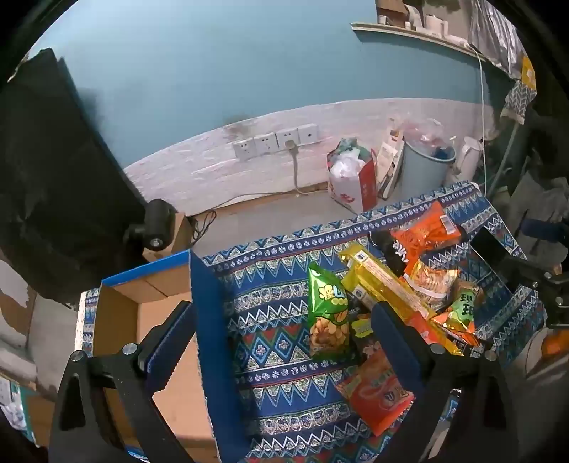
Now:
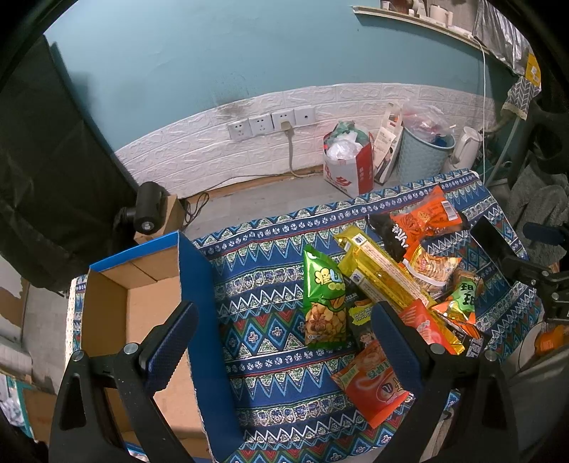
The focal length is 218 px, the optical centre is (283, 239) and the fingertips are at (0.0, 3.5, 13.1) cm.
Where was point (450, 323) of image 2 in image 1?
[449, 333]
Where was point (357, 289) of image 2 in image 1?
[360, 304]
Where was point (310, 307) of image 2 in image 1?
[314, 321]
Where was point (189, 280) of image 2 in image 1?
[199, 297]
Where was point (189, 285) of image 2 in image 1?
[200, 301]
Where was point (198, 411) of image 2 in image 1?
[208, 418]
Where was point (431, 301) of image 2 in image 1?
[431, 313]
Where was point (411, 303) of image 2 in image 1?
[411, 315]
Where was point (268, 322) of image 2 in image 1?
[275, 336]
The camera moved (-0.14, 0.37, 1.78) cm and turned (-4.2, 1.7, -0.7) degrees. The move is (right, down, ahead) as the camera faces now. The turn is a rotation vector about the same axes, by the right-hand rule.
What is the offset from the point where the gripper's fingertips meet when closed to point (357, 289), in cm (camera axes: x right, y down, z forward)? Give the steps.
In image 1: (360, 304)
Lens distortion: small
Corrected for the turn = (360, 304) rotated by (4.2, -1.7, 0.7) degrees = (351, 287)
Shift in x = 351 - 357 = -6 px, too small to triangulate
Estimated depth: about 29.6 cm
Right of the camera: about 10.8 cm
Down from the camera: about 7.2 cm
Offset = (right, down, depth) - fingertips = (10.8, 7.2, 29.6) - (0.0, 3.5, 13.1) = (10.8, 3.7, 16.5) cm
Would closing now pinch that exact spot? no
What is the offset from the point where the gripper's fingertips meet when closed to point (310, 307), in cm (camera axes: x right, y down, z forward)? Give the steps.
In image 1: (314, 321)
Lens distortion: small
Corrected for the turn = (314, 321) rotated by (4.2, -1.7, 0.7) degrees = (306, 303)
Shift in x = 306 - 310 = -4 px, too small to triangulate
Estimated depth: about 26.7 cm
Right of the camera: about 3.5 cm
Down from the camera: about 8.6 cm
Offset = (right, down, depth) - fingertips = (3.5, 8.6, 26.7) - (0.0, 3.5, 13.1) = (3.5, 5.1, 13.6) cm
Would closing now pinch that exact spot? no
